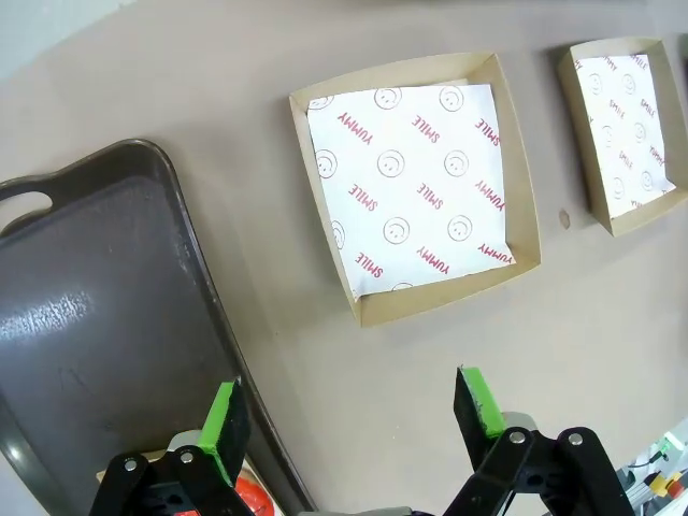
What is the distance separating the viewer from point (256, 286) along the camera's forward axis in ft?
0.820

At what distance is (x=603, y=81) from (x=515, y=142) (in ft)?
0.412

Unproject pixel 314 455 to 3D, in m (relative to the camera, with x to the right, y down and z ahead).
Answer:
(-0.023, 0.154, 0.286)

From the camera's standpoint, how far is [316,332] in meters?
0.262

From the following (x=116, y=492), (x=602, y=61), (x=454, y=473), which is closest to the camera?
(x=116, y=492)

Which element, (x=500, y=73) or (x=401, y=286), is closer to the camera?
(x=500, y=73)

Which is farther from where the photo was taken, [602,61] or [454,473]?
[454,473]

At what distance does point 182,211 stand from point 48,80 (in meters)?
0.155

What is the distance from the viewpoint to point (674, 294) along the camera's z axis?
30.3cm

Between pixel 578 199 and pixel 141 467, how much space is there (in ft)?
1.035

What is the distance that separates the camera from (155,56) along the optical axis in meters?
0.208

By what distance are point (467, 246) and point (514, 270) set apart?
37 millimetres

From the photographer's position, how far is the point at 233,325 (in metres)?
0.254

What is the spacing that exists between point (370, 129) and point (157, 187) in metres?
0.140

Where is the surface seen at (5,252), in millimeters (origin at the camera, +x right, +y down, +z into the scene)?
(-261, -9, 219)

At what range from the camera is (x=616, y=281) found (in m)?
0.286

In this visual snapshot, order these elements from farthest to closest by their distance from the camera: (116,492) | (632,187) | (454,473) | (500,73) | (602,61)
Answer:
1. (454,473)
2. (632,187)
3. (602,61)
4. (500,73)
5. (116,492)

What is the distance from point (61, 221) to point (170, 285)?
9.5 cm

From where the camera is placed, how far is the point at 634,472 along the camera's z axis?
1.785ft

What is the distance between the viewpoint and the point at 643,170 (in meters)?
0.265

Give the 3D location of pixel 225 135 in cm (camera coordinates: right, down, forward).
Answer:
(-7.3, -7.9, 22.6)

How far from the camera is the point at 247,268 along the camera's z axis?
24.7cm

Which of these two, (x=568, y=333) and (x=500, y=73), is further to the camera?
(x=568, y=333)
